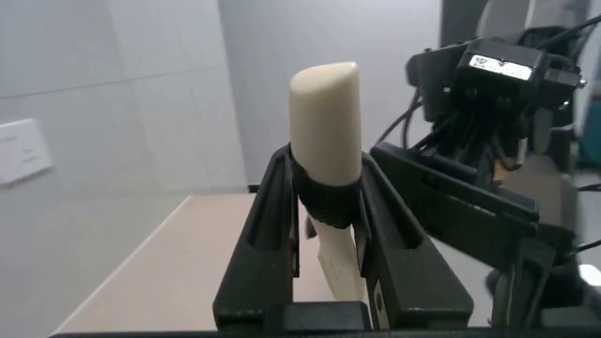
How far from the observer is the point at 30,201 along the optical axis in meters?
0.518

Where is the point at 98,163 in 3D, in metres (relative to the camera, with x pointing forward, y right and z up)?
(0.651, -0.428, 0.026)

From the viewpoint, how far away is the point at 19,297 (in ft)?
1.631

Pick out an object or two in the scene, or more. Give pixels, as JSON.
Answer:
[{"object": "handle", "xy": [324, 112]}]

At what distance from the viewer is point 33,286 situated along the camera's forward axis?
1.708 ft

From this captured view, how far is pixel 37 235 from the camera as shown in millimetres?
529

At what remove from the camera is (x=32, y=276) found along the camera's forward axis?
0.520 metres

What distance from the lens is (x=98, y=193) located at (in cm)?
65.7

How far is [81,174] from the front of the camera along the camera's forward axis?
614mm

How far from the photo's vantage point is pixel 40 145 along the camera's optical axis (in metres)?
0.529

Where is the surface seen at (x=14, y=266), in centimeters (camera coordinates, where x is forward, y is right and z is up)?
(49.3, -45.8, -14.5)
